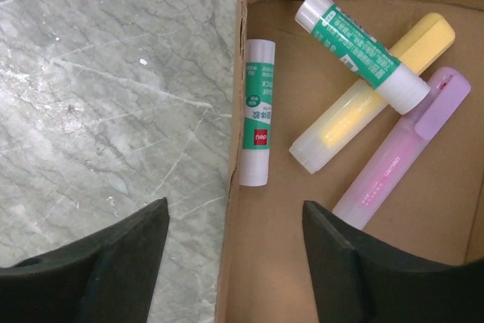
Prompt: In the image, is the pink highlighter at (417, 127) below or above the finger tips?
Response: above

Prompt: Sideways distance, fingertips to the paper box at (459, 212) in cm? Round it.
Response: right by 16

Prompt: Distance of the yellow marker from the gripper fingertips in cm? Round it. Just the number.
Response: 14

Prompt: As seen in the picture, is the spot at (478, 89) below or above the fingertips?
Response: above

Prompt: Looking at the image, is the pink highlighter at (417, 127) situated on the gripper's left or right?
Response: right

